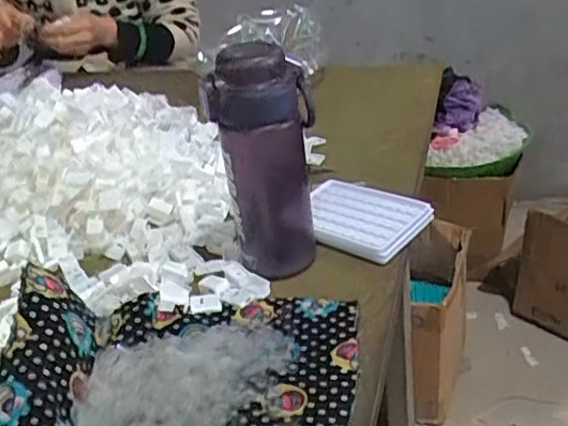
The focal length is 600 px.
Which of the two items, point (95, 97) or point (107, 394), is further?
point (95, 97)

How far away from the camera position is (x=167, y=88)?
1.44 metres

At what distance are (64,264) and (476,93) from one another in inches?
49.11

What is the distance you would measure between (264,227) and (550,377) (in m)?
0.99

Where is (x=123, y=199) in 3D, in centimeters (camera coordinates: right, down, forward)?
(-17.3, -1.4, 65.1)

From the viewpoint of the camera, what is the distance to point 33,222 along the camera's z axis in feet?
2.12

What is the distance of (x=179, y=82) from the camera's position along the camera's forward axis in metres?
1.40

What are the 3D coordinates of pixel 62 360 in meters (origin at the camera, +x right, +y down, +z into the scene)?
(-0.163, 0.108, 0.444)

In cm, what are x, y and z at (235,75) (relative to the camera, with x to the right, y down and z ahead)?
(-3.9, -11.0, 48.1)

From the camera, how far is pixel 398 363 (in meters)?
1.13

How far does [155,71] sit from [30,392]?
3.613 feet

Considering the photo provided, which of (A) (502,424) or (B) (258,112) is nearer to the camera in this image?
(B) (258,112)

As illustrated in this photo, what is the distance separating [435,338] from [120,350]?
0.76m

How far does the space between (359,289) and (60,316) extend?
251 mm

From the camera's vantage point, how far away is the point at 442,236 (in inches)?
51.30

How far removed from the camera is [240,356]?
46.8 centimetres

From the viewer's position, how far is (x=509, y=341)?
137.0cm

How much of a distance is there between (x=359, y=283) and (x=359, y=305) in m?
0.04

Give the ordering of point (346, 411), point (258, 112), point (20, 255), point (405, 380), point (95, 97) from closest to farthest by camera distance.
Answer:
point (346, 411)
point (258, 112)
point (20, 255)
point (95, 97)
point (405, 380)

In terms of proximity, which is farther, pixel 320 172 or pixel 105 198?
pixel 320 172

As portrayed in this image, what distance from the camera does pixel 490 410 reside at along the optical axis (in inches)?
47.06

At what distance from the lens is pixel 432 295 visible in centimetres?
134.2

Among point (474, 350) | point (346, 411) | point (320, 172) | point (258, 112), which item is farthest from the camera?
point (474, 350)
